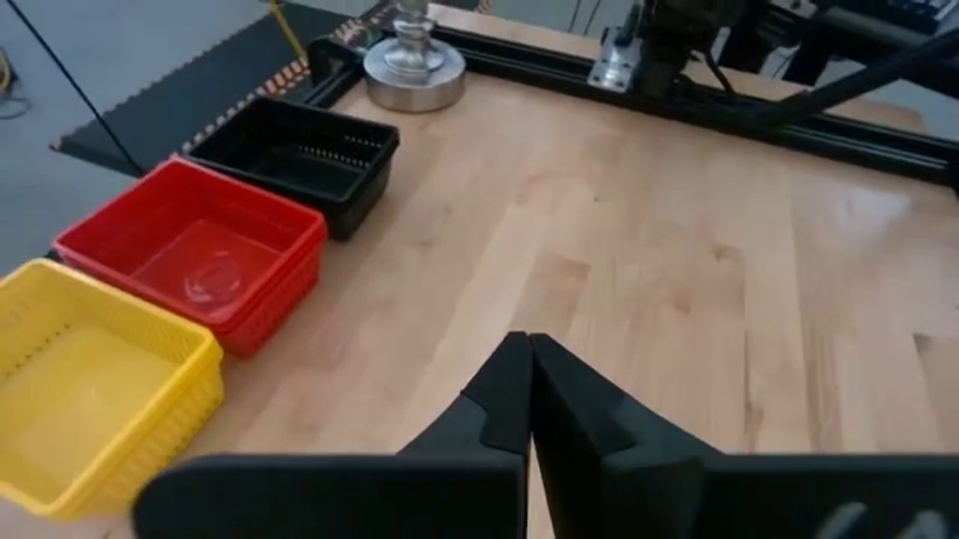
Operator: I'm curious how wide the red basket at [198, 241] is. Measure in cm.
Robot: 15.3
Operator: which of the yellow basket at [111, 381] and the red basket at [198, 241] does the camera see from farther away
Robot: red basket
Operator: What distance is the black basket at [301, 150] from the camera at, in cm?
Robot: 49.3
